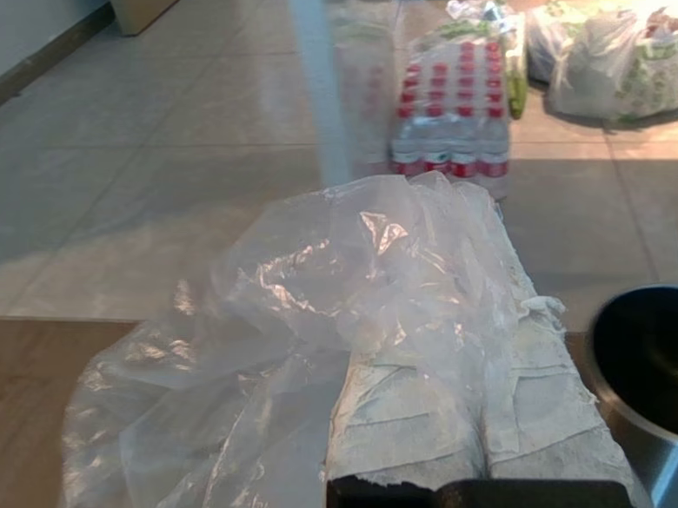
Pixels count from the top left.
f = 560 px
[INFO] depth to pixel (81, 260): 1.238 m
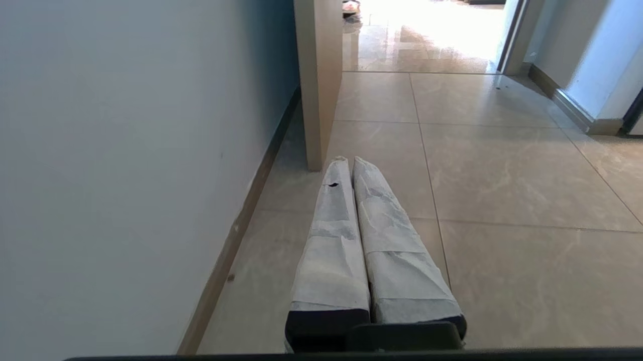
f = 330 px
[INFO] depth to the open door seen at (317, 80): 1.008 m
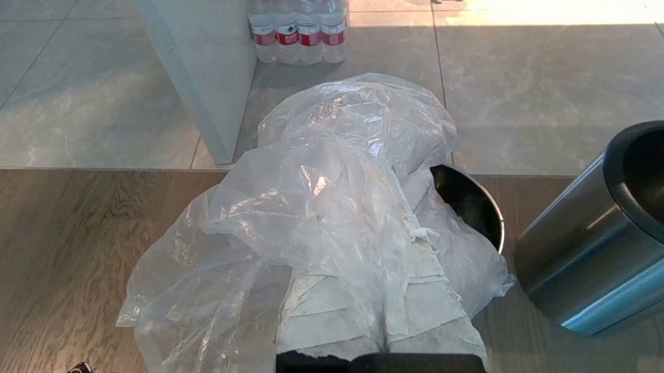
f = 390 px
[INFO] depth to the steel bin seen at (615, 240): 0.503 m
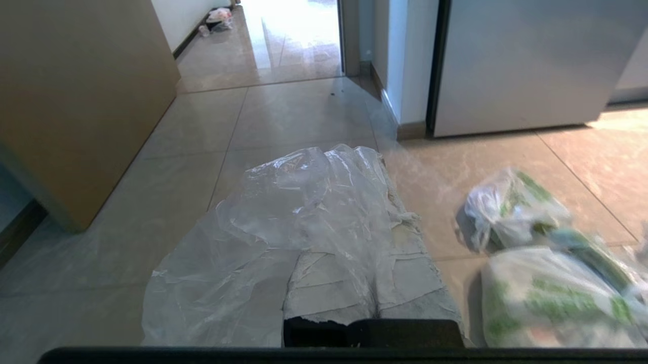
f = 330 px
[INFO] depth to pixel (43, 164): 0.941 m
